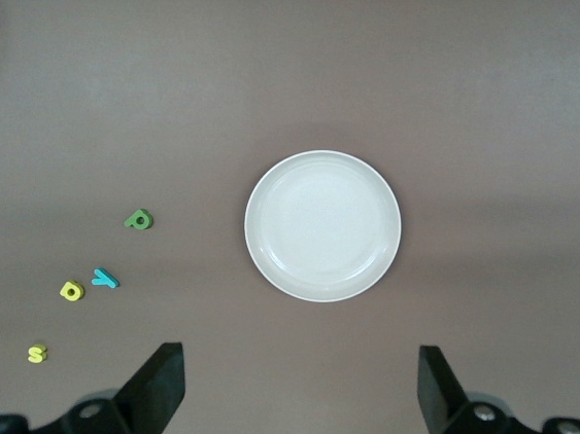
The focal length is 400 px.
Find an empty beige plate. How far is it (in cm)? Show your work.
Location: (322, 224)
Opposite edges: (244, 226), (401, 226)
Size in the image = 401 − 244 = 157 px
True size ≈ 19.9 cm
Distance = focal length × true size ÷ size in the image = 400 × 19.9 ÷ 157 = 50.7 cm
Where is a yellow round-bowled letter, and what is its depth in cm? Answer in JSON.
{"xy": [71, 291], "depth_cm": 55.0}
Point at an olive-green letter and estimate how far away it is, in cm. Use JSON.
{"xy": [139, 219], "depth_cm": 53.2}
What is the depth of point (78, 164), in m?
0.521
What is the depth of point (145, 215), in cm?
52.5
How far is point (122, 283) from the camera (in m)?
0.551
